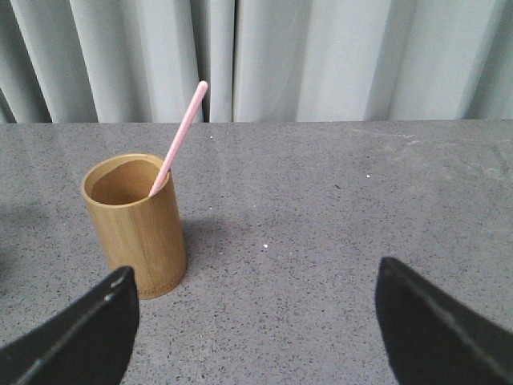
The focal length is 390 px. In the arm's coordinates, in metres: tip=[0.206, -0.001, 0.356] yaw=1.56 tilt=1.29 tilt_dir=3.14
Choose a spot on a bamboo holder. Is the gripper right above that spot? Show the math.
Bamboo holder: pixel (136, 225)
Where the gripper would land: below the image
Offset right in the image ≈ -0.115 m
Offset up in the image ≈ 0.182 m
Image right, in the arm's axes = (cos(yaw), sin(yaw)) = (cos(1.56), sin(1.56)) = (0.011, 1.000)
Image up, in the arm's axes = (-sin(yaw), cos(yaw)) = (-1.000, 0.011)
Move = offset right · image right + offset up · image up = -0.115 · (0.011, 1.000) + 0.182 · (-1.000, 0.011) = (-0.183, -0.113) m
Target = tip + move = (0.206, -0.001) + (-0.183, -0.113) = (0.023, -0.114) m
Distance to move = √((-0.183)² + (-0.113)²) = 0.215 m
Lined up (within 0.02 m)? 0.215 ≥ 0.02, so no
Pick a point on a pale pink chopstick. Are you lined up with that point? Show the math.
Pale pink chopstick: pixel (181, 136)
Where the gripper would land: below the image
Offset right in the image ≈ -0.073 m
Offset up in the image ≈ 0.235 m
Image right, in the arm's axes = (cos(yaw), sin(yaw)) = (cos(1.56), sin(1.56)) = (0.011, 1.000)
Image up, in the arm's axes = (-sin(yaw), cos(yaw)) = (-1.000, 0.011)
Move = offset right · image right + offset up · image up = -0.073 · (0.011, 1.000) + 0.235 · (-1.000, 0.011) = (-0.236, -0.070) m
Target = tip + move = (0.206, -0.001) + (-0.236, -0.070) = (-0.030, -0.071) m
Distance to move = √((-0.236)² + (-0.070)²) = 0.246 m
Lined up (within 0.02 m)? 0.246 ≥ 0.02, so no
